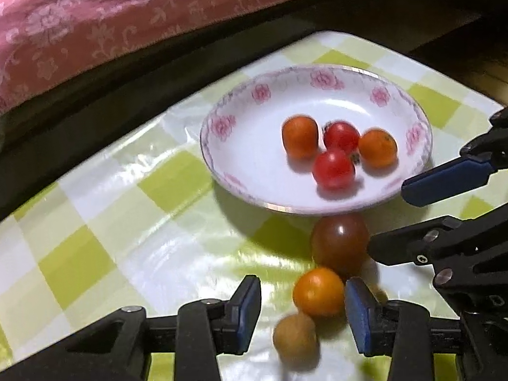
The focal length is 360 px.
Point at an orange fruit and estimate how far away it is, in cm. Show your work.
Location: (318, 292)
Opposite edges: (318, 267), (318, 316)
Apparent span = 316 - 267 = 49 px
True span ≈ 2.8 cm
Distance from the camera = focal length × true span / apparent span = 360 × 2.8 / 49 = 20.6 cm
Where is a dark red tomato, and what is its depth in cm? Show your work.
Location: (334, 169)
Opposite edges: (312, 173), (353, 166)
Apparent span = √((353 - 312)² + (173 - 166)²) = 42 px
True span ≈ 3.0 cm
Distance from the camera = focal length × true span / apparent span = 360 × 3.0 / 42 = 25.7 cm
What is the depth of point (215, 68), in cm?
35.9
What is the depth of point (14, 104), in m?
0.238
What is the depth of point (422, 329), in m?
0.088
